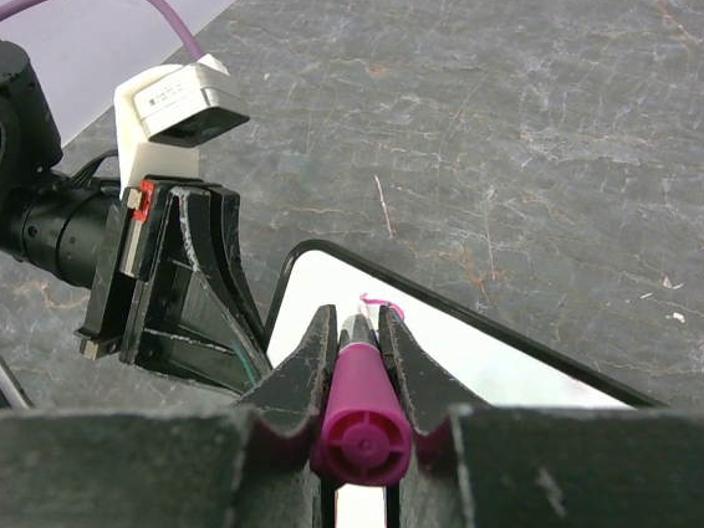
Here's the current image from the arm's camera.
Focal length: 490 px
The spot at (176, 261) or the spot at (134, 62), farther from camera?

The spot at (134, 62), I'd say.

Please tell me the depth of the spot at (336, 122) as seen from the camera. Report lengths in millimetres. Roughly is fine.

About 476 mm from the camera.

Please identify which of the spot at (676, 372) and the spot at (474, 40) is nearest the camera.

The spot at (676, 372), by the look of it.

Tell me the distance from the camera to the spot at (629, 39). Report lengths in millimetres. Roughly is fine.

436 mm.

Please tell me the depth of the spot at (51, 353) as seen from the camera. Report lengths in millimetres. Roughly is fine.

Roughly 429 mm.

